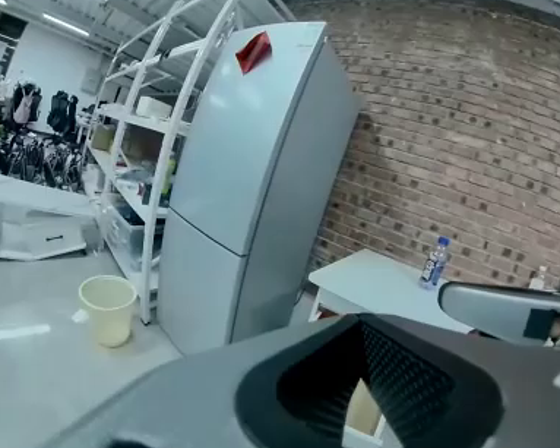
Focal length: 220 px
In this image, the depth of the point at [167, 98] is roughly 215 cm.
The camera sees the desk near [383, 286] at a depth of 65 cm.
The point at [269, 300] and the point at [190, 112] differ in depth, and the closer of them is the point at [269, 300].
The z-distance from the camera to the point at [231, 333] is 86 cm.
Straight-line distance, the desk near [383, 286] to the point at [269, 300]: 55 cm.
